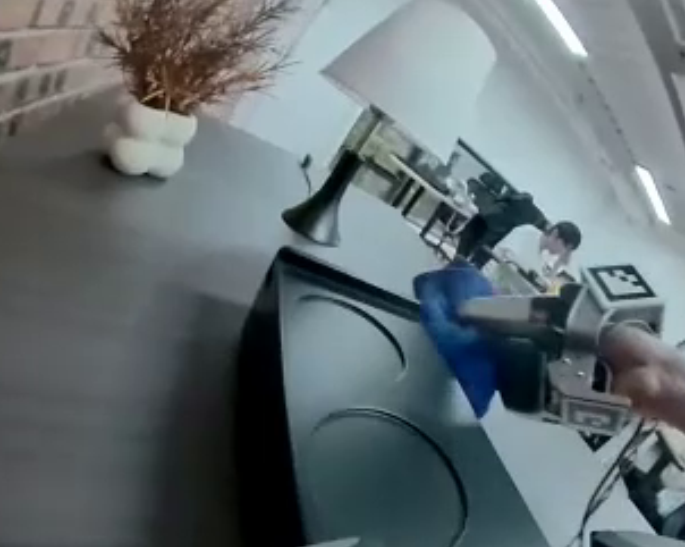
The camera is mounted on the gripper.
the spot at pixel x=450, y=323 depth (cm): 30.5
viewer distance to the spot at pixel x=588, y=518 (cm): 25.2
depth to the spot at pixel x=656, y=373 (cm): 17.6
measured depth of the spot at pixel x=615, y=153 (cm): 325.4
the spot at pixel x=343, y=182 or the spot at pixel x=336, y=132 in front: spot at pixel x=343, y=182
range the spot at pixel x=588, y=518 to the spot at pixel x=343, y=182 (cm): 57.2
